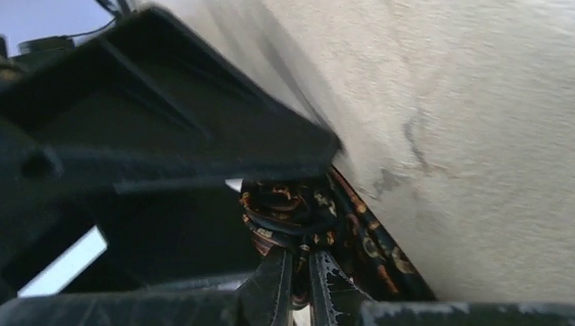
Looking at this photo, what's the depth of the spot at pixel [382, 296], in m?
That's 0.130 m.
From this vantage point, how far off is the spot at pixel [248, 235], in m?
0.186 m from the camera.
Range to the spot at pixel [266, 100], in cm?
Roughly 14.0 cm from the viewpoint.
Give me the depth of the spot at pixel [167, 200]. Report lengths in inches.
Around 7.9 in.
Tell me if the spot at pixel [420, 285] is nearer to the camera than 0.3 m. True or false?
true
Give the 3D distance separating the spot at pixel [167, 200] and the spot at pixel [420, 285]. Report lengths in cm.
Somewhere around 12.0 cm.
